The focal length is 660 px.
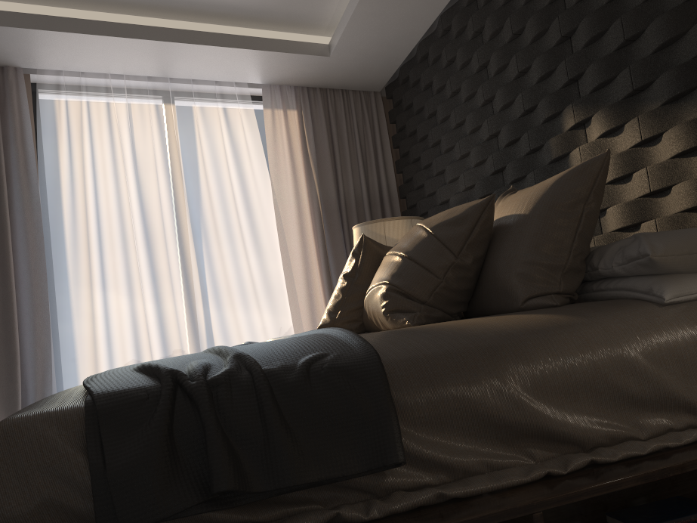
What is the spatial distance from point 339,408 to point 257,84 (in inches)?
161

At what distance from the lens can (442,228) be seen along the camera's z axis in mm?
2186

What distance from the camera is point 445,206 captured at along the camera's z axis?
14.3ft

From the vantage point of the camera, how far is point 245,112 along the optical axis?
4937 millimetres

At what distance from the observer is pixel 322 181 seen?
5035mm

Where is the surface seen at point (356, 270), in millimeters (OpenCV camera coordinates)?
(33, 36, 2570)

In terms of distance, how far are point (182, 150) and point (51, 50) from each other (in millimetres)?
960

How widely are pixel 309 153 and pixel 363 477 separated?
12.7 feet

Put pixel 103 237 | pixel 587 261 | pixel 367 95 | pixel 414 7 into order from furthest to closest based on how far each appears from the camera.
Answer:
pixel 367 95 > pixel 103 237 > pixel 414 7 > pixel 587 261

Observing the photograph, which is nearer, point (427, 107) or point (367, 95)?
point (427, 107)

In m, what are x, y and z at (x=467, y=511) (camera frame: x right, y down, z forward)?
(0.23, 0.48, 1.26)

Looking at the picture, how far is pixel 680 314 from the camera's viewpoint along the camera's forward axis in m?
1.65

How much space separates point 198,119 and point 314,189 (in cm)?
92

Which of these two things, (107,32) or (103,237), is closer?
(107,32)

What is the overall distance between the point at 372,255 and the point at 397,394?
1.16 m

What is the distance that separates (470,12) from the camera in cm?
374

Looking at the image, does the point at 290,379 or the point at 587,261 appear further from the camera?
the point at 587,261

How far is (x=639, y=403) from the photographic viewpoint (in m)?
1.52

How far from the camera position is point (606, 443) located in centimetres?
147

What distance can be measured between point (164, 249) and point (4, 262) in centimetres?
88

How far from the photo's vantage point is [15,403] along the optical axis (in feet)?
12.9

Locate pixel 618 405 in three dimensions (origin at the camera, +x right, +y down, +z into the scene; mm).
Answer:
(638, 343, 1515)

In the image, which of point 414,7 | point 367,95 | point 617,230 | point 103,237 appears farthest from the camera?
point 367,95
